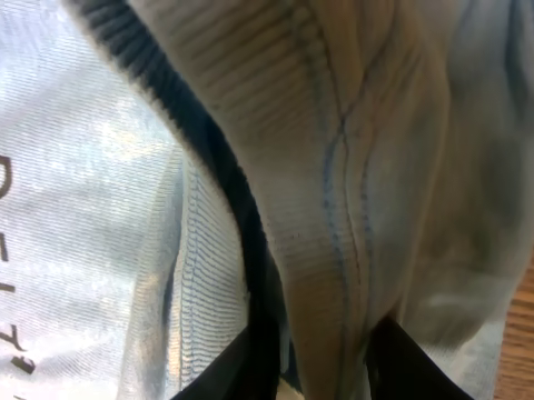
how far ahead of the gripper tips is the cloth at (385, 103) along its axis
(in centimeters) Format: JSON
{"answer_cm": 0.7}
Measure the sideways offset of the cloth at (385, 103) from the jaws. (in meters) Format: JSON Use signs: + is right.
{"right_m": 0.014}
